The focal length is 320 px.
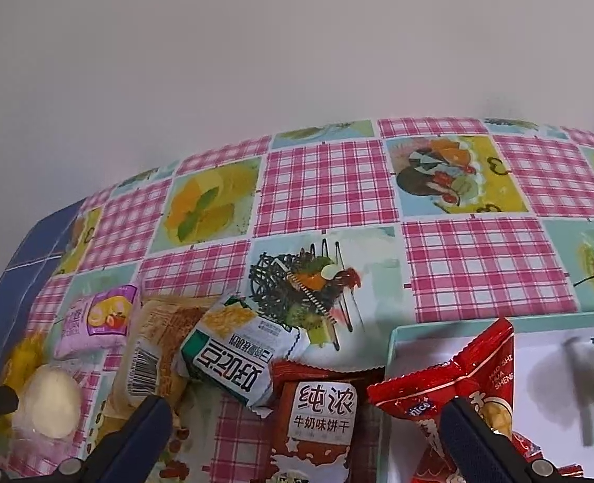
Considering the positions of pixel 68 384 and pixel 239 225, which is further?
pixel 239 225

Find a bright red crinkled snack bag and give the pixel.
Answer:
(450, 385)

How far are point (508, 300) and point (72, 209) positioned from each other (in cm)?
63.4

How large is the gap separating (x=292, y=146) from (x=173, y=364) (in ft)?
0.855

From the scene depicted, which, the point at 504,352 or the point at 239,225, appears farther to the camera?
the point at 239,225

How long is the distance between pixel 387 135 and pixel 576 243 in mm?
219

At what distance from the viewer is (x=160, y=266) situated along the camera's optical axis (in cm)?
29.0

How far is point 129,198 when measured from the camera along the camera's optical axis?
39.4cm

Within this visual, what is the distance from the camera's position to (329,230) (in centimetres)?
26.1

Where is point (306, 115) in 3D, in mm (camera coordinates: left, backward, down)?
(-10, -370, -153)

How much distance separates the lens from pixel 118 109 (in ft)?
1.241

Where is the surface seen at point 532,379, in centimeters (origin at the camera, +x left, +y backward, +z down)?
(-13.6, -13.6, 7.2)

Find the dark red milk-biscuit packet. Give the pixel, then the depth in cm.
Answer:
(314,438), 13.1 cm

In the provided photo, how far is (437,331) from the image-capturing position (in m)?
0.153

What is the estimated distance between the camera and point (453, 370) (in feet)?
0.383

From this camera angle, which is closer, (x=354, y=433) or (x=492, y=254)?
(x=354, y=433)

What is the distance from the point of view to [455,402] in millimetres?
85

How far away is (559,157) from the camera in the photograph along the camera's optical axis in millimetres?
263

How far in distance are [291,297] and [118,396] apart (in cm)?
13.6
